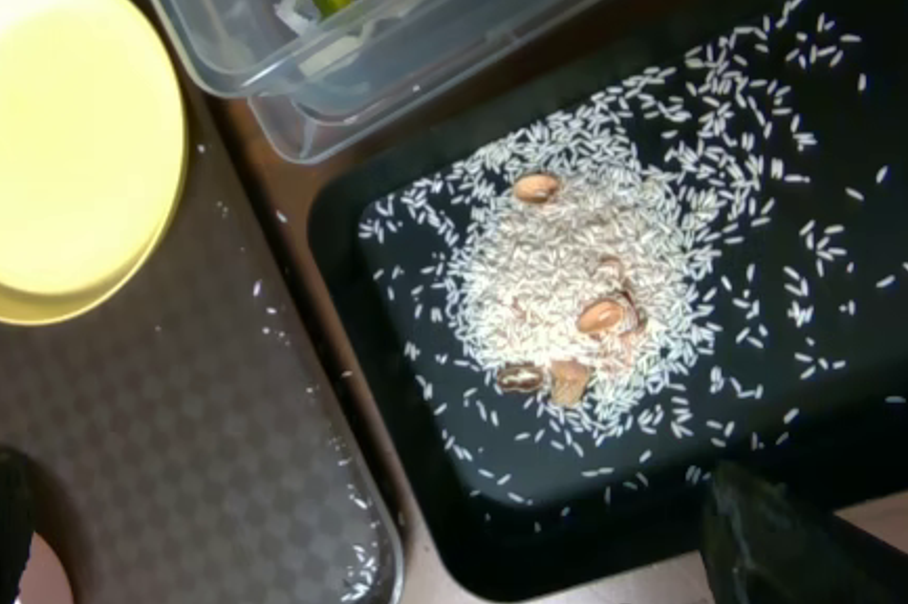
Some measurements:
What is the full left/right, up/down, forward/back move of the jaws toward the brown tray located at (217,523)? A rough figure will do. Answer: left by 7 cm, down by 19 cm, forward by 19 cm
